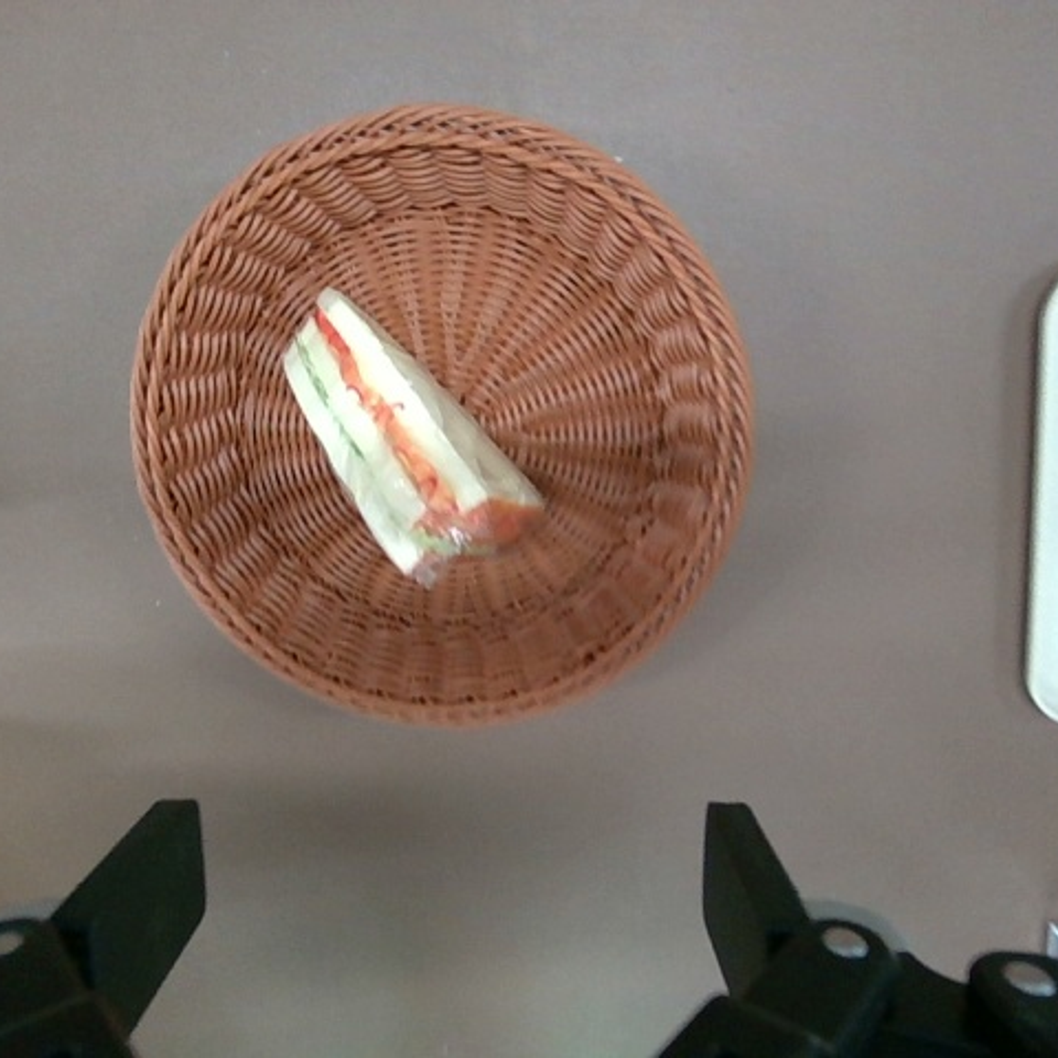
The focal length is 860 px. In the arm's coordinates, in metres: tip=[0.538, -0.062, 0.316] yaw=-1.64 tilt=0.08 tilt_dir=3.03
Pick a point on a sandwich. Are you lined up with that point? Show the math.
Sandwich: pixel (404, 441)
Spot straight below the gripper: (499, 495)
Offset right in the picture ≈ -0.035 m
Offset up in the picture ≈ 0.044 m
Picture right, in the arm's axes = (cos(yaw), sin(yaw)) = (cos(-1.64), sin(-1.64)) = (-0.069, -0.998)
Picture up, in the arm's axes = (-sin(yaw), cos(yaw)) = (0.998, -0.069)
Move = offset right × picture right + offset up × picture up = -0.035 × (-0.069, -0.998) + 0.044 × (0.998, -0.069) = (0.046, 0.032) m
New position = tip + move = (0.538, -0.062) + (0.046, 0.032) = (0.584, -0.030) m
Distance to move = √(0.046² + 0.032²) = 0.056 m
Lined up (within 0.02 m)? 0.056 ≥ 0.02, so no
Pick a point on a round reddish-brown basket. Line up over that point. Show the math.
Round reddish-brown basket: pixel (234, 554)
Spot straight below the gripper: (499, 495)
Offset right in the picture ≈ -0.135 m
Offset up in the picture ≈ -0.022 m
Picture right, in the arm's axes = (cos(yaw), sin(yaw)) = (cos(-1.64), sin(-1.64)) = (-0.069, -0.998)
Picture up, in the arm's axes = (-sin(yaw), cos(yaw)) = (0.998, -0.069)
Move = offset right × picture right + offset up × picture up = -0.135 × (-0.069, -0.998) + (-0.022) × (0.998, -0.069) = (-0.013, 0.136) m
New position = tip + move = (0.538, -0.062) + (-0.013, 0.136) = (0.525, 0.074) m
Distance to move = √((-0.013)² + 0.136²) = 0.137 m
Lined up to begin with (within 0.02 m)? 0.137 ≥ 0.02, so no
